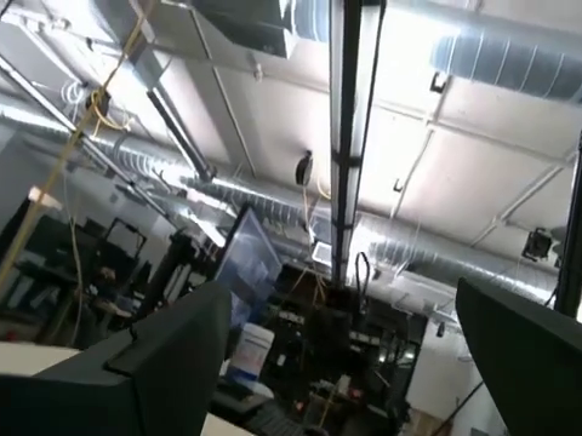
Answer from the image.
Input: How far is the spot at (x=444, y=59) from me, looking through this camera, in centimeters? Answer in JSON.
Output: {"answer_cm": 185.2}
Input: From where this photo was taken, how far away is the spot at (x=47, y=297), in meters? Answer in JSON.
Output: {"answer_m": 4.221}
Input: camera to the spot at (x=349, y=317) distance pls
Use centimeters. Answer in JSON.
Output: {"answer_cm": 63.7}
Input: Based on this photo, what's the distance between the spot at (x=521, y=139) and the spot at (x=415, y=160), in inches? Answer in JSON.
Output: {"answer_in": 34.2}
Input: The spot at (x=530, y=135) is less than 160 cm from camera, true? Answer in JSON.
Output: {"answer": false}
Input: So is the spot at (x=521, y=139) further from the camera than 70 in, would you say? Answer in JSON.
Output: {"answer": true}
